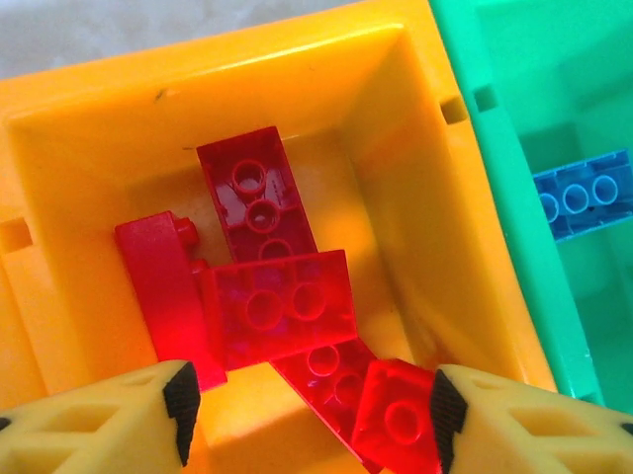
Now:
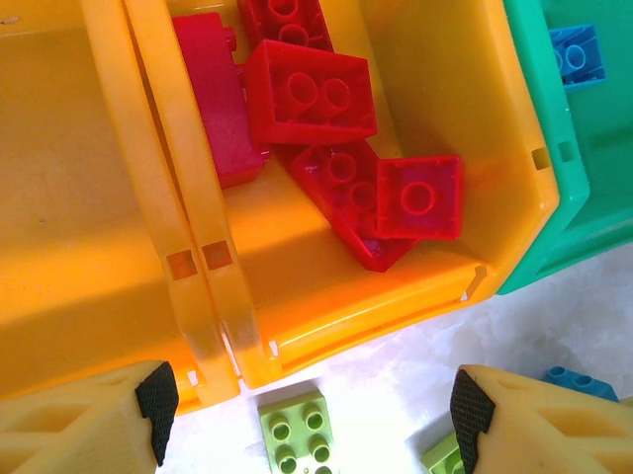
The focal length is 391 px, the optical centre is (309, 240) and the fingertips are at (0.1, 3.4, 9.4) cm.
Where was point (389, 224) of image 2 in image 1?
[367, 443]
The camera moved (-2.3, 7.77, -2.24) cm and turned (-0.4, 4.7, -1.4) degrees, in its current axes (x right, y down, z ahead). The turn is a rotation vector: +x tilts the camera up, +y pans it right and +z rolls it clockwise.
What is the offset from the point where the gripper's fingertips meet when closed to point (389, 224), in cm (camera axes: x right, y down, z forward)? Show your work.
In image 1: (367, 443)
Lens distortion: small
Without the rotation = (367, 443) rotated by (0.4, -4.7, 1.4) degrees = (330, 439)
Shift in y = 439 − 224 = 215 px
Pixels from centre = 439 − 240 = 199 px
Depth = (focal length × move down − pixels from centre × move ahead) / shift = (391 × 7.77 − 199 × (-2.24)) / 215 = (3038.07 − (-445.76)) / 215 = 3483.83 / 215 = 16.2 cm
Right of the camera = (x − centre x) × depth / focal length = (389 − 309) × 16.2 / 391 = 3.3 cm
Down from the camera = (y − centre y) × depth / focal length = (224 − 240) × 16.2 / 391 = -0.7 cm
Offset = (right, down, depth) − fingertips = (3.3, -0.7, 16.2) − (0.1, 3.4, 9.4) = (3.2, -4.1, 6.8) cm
Between the fingers? no
